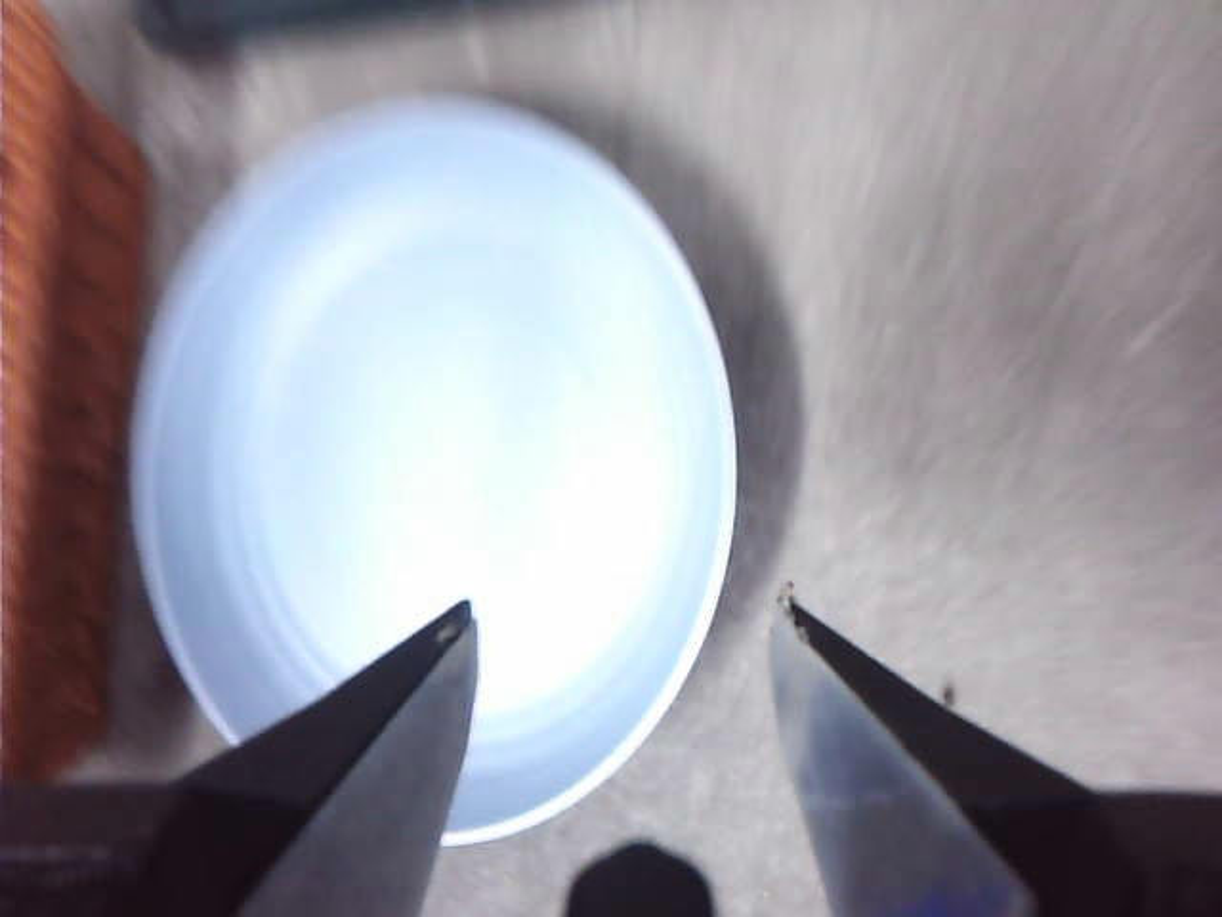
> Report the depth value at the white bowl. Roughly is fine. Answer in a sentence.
I'd say 0.26 m.
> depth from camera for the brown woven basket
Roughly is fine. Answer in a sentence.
That's 0.27 m.
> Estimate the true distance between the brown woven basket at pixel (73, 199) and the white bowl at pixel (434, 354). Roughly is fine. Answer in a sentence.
They're about 0.13 m apart.
